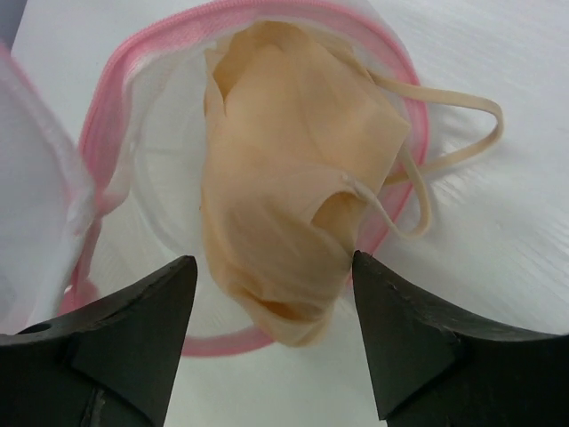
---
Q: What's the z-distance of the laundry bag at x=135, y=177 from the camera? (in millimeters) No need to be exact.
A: ~308 millimetres
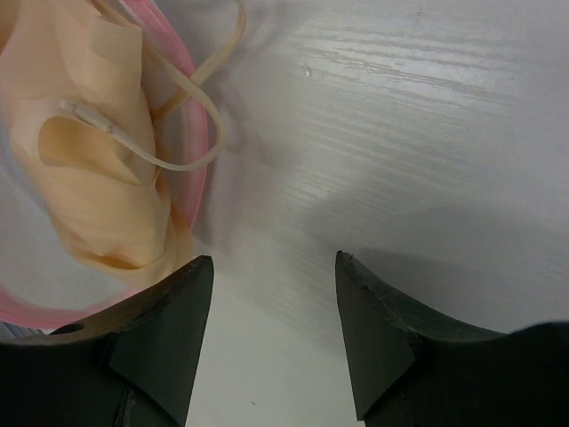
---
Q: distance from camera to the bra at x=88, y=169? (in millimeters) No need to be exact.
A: ~132 millimetres
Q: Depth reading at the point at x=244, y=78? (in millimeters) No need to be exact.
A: ~166 millimetres
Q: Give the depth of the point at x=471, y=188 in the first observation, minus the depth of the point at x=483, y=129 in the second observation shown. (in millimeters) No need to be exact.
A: 68 millimetres
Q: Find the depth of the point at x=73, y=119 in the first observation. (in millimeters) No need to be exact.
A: ~350 millimetres
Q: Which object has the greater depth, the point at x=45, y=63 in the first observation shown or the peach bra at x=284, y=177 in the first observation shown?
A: The point at x=45, y=63 in the first observation shown
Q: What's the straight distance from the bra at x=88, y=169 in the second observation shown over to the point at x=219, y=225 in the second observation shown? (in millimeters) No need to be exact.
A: ~85 millimetres
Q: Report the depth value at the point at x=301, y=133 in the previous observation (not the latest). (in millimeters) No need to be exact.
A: ~146 millimetres
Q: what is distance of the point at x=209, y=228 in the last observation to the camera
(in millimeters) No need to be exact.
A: ~211 millimetres
